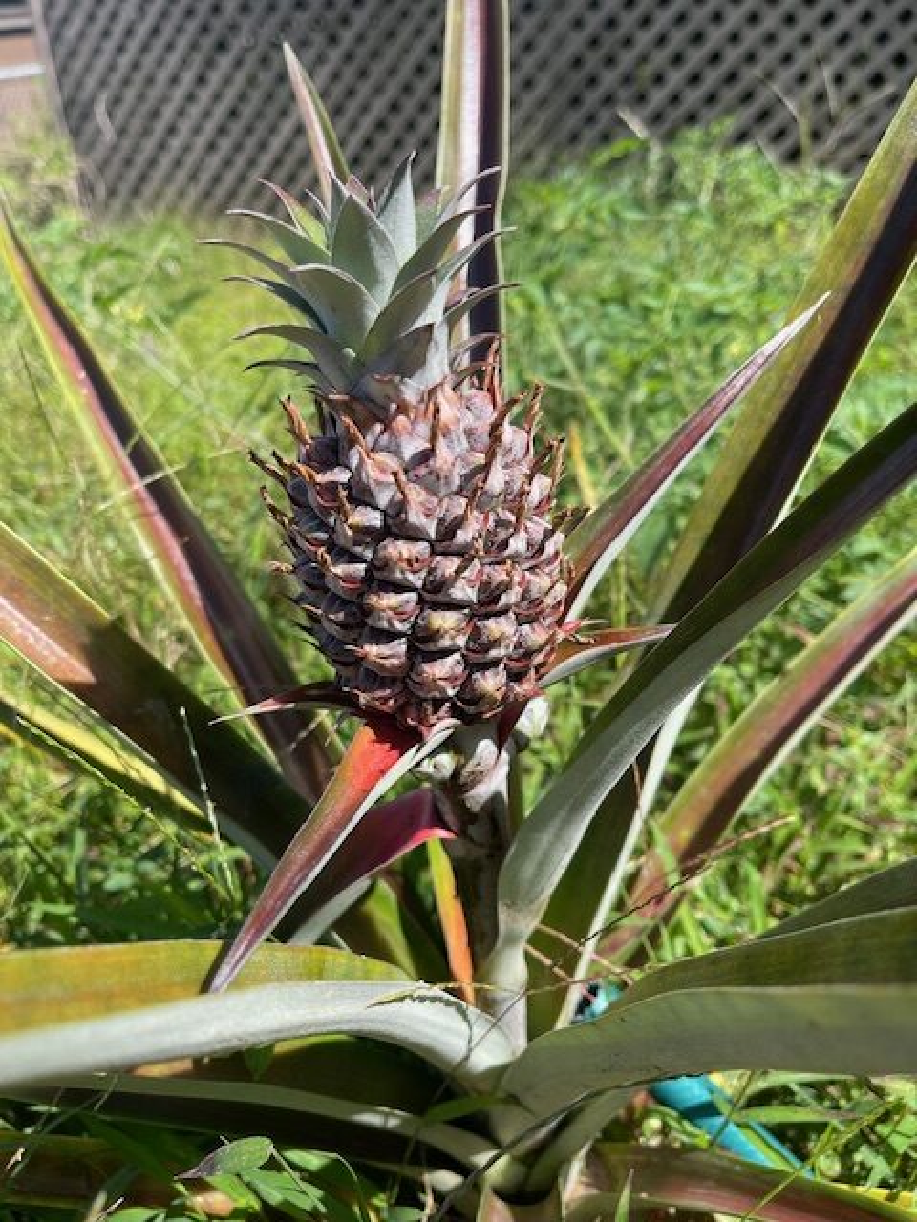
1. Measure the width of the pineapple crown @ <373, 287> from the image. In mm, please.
94
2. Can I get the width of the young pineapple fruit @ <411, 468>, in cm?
10
